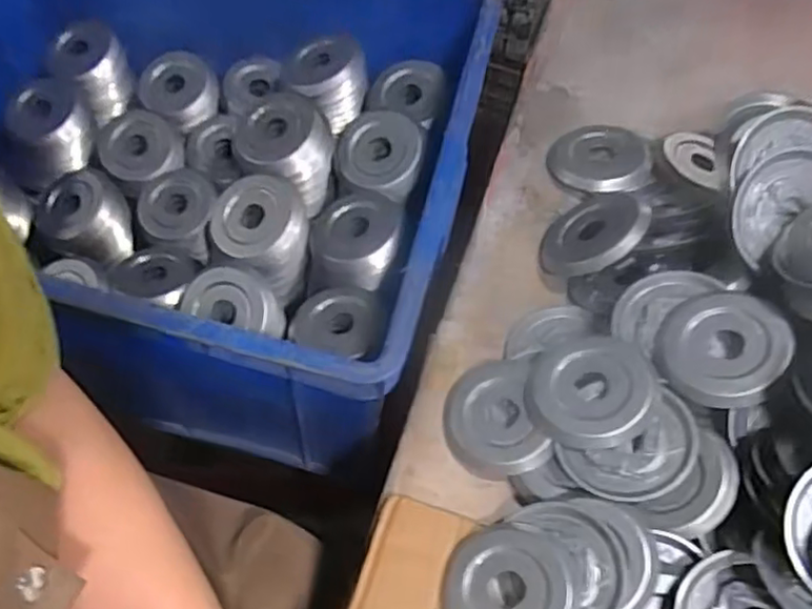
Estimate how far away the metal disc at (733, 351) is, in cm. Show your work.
Endpoints: (652, 353), (794, 352)
Real size ≈ 9.4 cm
Size in pixels = √((794 − 652)² + (353 − 352)²) = 142 px
Focal length ≈ 680 px
Distance = focal length × real size ÷ size in pixels = 680 × 9.4 ÷ 142 = 45.0 cm
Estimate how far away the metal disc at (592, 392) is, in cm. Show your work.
Endpoints: (525, 392), (658, 392)
Real size ≈ 9.0 cm
Size in pixels = 658 − 525 = 133 px
Distance = focal length × real size ÷ size in pixels = 680 × 9.0 ÷ 133 = 46.0 cm
